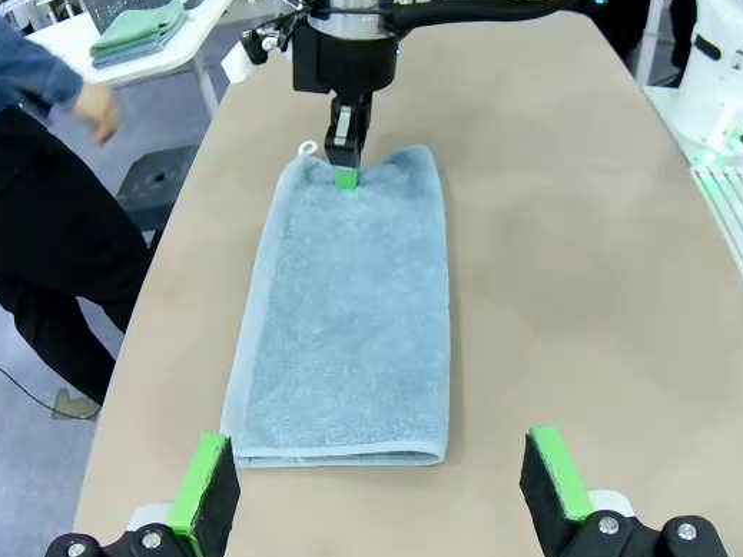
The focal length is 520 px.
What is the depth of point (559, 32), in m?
0.740
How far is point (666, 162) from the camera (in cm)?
52.9
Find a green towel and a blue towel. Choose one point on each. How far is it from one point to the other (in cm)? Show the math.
Green towel: at (138, 27), depth ≈ 86.4 cm
Blue towel: at (341, 371), depth ≈ 41.0 cm
Offset in the image plane ≈ 75.6 cm
Depth offset = 86.4 − 41.0 = 45.4 cm
Straight-line distance = √(offset in the image plane² + depth offset²) = √(75.6² + 45.4²) = 88.2 cm
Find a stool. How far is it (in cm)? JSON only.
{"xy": [153, 183], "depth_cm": 136.6}
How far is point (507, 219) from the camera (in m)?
0.493
